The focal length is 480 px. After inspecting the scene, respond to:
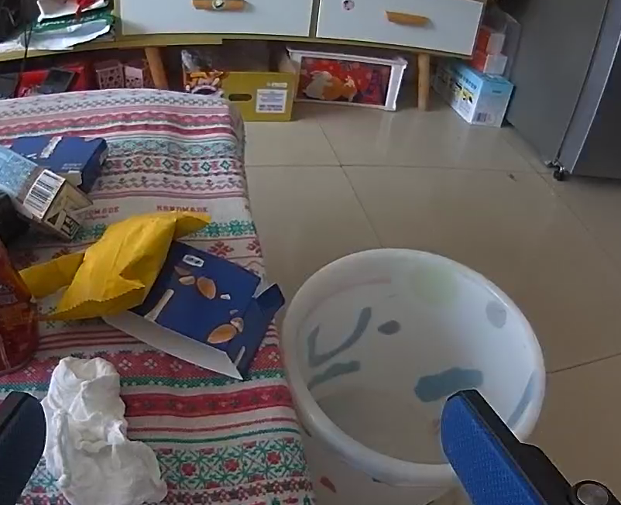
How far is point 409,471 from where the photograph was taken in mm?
237

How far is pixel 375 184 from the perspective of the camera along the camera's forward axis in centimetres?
101.4

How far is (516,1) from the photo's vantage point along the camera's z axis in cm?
120.8

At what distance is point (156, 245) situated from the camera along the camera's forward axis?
26.0 centimetres

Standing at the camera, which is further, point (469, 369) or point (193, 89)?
point (193, 89)

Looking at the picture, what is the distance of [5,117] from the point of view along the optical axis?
0.435 m

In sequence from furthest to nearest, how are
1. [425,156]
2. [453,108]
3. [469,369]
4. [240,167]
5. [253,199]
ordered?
[453,108] → [425,156] → [253,199] → [240,167] → [469,369]

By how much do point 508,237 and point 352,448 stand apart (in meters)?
0.824

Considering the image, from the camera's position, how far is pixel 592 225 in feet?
3.461

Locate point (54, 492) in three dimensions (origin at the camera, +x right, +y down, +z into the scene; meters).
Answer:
(-0.117, 0.114, 0.180)

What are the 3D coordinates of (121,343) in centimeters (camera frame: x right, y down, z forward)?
(-10.7, 5.2, 25.4)

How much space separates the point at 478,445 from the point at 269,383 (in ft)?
0.589

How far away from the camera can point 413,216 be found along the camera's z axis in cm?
95.1

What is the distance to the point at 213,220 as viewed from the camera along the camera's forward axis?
0.360 m

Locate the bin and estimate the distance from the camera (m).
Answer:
(527, 333), 0.317 m

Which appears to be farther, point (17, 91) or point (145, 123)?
point (17, 91)

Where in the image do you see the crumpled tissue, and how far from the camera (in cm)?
[97,434], 18.8 cm

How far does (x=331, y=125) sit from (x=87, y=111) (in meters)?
0.819

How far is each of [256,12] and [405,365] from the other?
0.932 m
